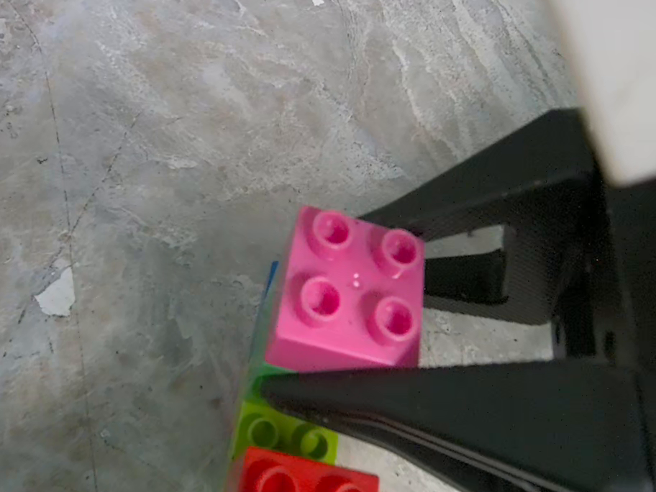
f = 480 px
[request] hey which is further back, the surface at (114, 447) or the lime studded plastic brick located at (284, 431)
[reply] the surface at (114, 447)
